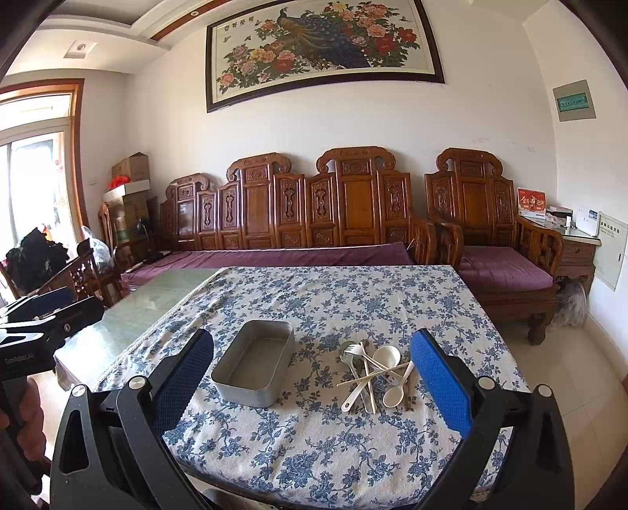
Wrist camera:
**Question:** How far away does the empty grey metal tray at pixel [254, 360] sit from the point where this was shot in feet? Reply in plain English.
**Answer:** I'd say 1.6 feet.

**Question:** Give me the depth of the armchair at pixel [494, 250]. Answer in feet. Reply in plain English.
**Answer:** Maybe 3.9 feet.

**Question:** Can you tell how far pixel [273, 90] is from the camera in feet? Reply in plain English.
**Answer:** 4.6 feet or so.

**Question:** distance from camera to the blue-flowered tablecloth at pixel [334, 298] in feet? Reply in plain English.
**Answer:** Around 2.4 feet.

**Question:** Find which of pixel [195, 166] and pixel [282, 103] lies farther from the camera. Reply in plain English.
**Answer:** That would be pixel [195, 166].

